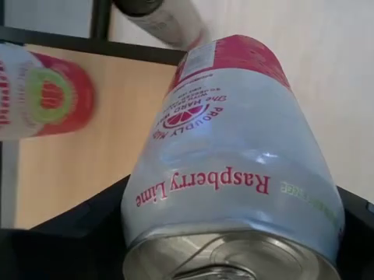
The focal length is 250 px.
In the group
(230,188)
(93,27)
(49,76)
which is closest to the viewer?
(230,188)

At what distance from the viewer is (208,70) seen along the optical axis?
0.322 feet

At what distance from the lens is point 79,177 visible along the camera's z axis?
0.820 feet

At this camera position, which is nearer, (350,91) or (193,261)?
(193,261)

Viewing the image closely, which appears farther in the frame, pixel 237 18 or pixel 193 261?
pixel 237 18

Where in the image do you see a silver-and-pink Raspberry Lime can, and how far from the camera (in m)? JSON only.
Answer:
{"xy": [237, 148], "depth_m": 0.067}

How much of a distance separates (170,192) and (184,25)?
0.229 metres

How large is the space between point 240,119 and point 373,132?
0.314 metres

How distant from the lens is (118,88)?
0.229 metres

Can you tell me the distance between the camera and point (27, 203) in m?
0.279

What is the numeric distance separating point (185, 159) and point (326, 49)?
320mm

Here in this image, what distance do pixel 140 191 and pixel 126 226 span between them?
0.011 meters

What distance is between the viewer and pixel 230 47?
0.377 ft

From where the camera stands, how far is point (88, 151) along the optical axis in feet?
0.798

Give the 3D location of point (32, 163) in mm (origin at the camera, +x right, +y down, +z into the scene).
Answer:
(-164, 25, 266)

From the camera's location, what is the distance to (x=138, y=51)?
0.221m

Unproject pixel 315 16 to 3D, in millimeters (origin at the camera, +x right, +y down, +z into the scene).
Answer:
(160, -153, 309)

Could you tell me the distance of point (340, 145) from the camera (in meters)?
0.317
